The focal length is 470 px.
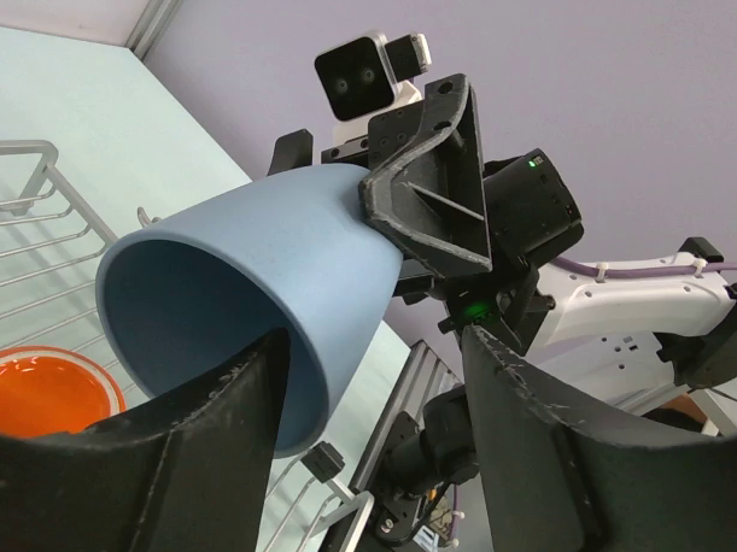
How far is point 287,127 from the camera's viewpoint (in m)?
0.811

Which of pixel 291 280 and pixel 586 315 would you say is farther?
pixel 586 315

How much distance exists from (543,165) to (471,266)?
0.119 m

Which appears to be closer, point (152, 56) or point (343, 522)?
point (343, 522)

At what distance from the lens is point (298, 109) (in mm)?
794

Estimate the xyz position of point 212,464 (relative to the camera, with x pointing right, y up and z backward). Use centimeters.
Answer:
(-2.7, -3.3, -8.2)

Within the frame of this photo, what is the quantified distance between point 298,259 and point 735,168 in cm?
76.8

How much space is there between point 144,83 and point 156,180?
0.242 m

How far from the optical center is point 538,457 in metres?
0.075

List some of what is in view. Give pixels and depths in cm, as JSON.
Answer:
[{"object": "light blue cup", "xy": [230, 301], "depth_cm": 16.9}]

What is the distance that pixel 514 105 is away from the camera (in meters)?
0.707

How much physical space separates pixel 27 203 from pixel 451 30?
1.939 feet

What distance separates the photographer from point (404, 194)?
17.5 centimetres

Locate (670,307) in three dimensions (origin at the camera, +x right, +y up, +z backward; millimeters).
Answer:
(253, -27, -385)

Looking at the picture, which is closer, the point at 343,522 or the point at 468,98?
the point at 468,98

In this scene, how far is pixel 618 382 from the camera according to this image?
457mm

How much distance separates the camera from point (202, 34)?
79.9 cm

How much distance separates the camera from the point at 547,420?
7.4cm
